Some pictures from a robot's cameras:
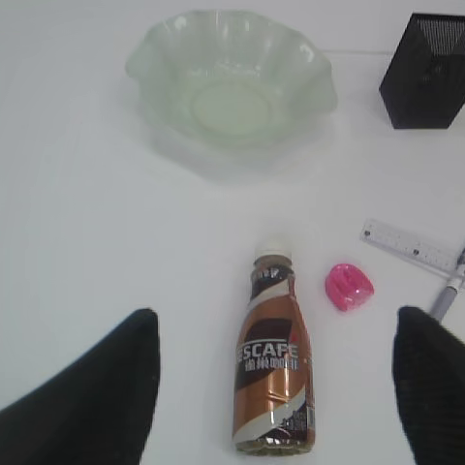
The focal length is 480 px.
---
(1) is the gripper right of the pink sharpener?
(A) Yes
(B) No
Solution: (B) No
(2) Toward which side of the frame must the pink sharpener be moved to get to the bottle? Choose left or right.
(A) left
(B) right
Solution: (A) left
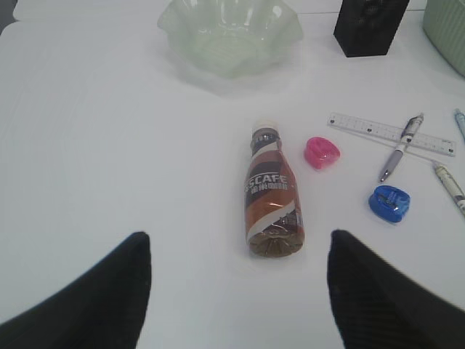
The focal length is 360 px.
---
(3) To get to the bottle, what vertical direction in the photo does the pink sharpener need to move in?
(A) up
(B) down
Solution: (B) down
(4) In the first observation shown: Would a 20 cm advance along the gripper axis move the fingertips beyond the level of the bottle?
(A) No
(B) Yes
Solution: (B) Yes
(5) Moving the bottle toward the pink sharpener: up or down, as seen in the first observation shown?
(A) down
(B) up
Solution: (B) up
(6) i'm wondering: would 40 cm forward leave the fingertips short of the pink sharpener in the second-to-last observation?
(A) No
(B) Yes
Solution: (A) No
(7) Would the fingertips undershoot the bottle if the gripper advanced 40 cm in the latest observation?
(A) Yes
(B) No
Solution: (B) No
